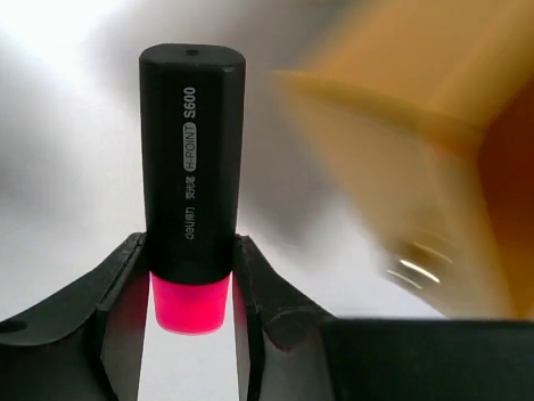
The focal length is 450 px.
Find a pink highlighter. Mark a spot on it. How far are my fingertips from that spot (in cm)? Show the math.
Where the fingertips would meet: at (191, 245), depth ≈ 14.9 cm
Pink highlighter: at (191, 156), depth ≈ 11.9 cm
Forward = object depth - fingertip depth = 11.9 - 14.9 = -3.0 cm
Right of the fingertips ≈ 0.1 cm
Down from the fingertips ≈ -2.7 cm
Distance = √(forward² + right² + down²) = √((-3.0)² + 0.1² + (-2.7)²) = 4.0 cm
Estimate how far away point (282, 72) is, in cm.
33.2
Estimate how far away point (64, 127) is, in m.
0.262
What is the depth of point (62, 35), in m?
0.243
